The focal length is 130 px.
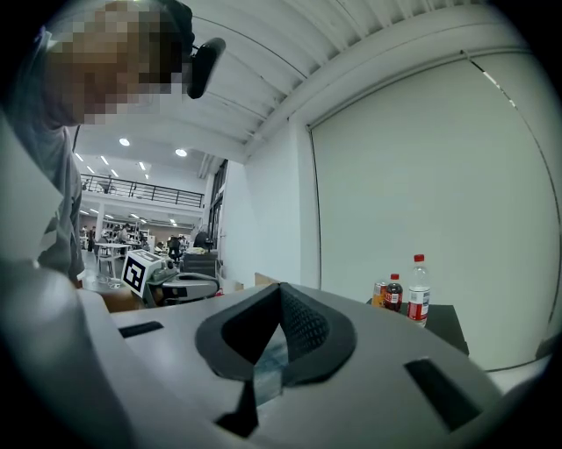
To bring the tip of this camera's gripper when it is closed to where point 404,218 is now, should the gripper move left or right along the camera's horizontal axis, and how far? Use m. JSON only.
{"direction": "right", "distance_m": 0.727}

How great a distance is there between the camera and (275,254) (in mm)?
1198

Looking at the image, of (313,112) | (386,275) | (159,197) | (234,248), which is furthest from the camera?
(159,197)

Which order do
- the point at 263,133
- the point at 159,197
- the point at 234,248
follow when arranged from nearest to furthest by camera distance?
the point at 263,133 < the point at 234,248 < the point at 159,197

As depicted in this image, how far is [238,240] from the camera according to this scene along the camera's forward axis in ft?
6.397

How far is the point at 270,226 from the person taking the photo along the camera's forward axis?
51.30 inches

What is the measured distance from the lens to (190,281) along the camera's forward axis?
0.205 metres

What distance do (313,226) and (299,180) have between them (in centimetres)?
40.2

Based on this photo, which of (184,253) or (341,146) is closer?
(341,146)

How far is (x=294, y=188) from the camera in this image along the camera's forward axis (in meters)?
1.091

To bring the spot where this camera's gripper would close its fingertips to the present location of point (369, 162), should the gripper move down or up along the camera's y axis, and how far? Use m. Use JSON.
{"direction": "up", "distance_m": 0.477}

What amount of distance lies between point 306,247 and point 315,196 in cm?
47.4

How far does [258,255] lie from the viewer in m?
1.440

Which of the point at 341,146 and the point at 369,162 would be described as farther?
the point at 341,146

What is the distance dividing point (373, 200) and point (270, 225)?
90.7cm

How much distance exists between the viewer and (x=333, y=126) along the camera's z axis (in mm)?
1066

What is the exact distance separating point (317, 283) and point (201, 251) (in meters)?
1.790

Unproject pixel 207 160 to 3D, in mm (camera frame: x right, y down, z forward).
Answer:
(-3020, -2534, 4780)

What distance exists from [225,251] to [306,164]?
214.2cm

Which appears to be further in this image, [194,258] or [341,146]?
[194,258]

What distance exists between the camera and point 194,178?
18.725 feet

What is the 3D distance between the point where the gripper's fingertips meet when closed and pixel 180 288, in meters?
0.199

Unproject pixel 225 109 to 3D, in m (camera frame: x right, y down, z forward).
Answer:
(-0.762, -1.532, 1.411)

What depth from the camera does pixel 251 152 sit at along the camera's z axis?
1.936m

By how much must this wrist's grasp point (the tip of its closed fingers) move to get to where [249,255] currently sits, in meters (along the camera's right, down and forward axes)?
(-0.385, 0.370, 1.500)

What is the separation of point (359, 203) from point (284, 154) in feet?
2.815

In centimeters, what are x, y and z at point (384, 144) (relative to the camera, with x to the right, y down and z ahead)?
(71.6, -54.1, 71.4)
